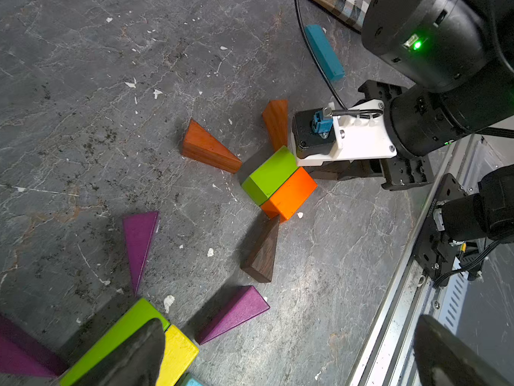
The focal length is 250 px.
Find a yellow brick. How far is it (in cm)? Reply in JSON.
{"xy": [181, 351], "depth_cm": 18.7}
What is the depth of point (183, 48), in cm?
30.0
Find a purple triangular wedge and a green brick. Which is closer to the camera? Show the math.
Purple triangular wedge: pixel (246, 305), depth ≈ 21.8 cm
Green brick: pixel (266, 179), depth ≈ 26.5 cm
Depths: 21.8 < 26.5
Answer: purple triangular wedge
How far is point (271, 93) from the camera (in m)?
0.343
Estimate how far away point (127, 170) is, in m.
0.234
